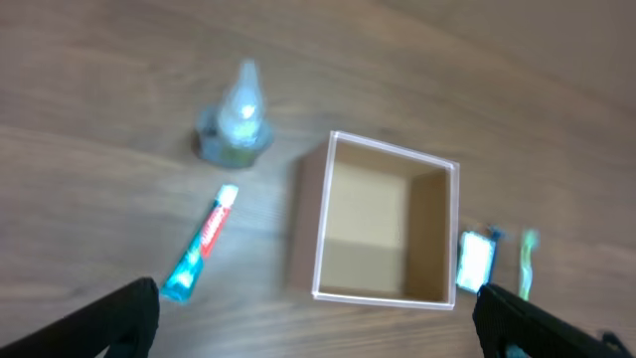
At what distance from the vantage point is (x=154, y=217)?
0.39m

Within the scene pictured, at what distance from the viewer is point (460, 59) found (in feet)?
2.08

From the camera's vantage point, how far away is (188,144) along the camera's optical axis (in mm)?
414

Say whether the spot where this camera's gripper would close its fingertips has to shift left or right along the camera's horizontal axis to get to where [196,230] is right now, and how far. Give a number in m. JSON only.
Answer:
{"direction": "left", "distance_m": 0.151}

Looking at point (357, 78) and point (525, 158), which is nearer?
point (357, 78)

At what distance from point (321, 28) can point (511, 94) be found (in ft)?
1.41

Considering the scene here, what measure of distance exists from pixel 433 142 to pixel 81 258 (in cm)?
53.3

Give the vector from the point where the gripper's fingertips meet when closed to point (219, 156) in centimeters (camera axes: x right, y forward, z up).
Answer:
(-11.9, 29.1, 6.2)

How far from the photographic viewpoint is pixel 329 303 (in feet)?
1.46

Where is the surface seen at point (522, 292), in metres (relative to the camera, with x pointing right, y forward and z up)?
(0.369, 0.582, -0.204)

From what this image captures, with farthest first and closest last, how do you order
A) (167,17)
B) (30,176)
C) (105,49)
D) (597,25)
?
(597,25), (167,17), (105,49), (30,176)

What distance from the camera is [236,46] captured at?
462 mm

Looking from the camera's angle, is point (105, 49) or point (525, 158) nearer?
point (105, 49)

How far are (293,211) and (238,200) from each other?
76 mm

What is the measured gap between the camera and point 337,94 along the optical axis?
0.51 metres

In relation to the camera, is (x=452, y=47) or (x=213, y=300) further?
(x=452, y=47)

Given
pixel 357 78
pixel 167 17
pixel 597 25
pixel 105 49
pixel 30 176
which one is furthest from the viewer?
pixel 597 25

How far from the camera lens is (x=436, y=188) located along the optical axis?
464 mm

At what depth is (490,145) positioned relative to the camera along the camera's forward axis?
62.1 centimetres

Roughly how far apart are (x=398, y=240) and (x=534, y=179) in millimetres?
358

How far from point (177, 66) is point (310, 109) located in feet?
0.63

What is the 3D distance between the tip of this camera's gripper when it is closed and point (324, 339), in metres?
0.39

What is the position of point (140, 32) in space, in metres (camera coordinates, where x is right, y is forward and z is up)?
(-0.233, 0.416, 0.193)

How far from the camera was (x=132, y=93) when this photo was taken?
400mm

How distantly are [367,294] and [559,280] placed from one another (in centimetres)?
45.9

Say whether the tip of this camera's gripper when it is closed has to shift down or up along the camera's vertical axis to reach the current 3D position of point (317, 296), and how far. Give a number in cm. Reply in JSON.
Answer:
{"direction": "down", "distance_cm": 9.0}

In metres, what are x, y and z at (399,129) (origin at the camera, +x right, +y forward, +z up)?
(0.136, 0.545, 0.085)
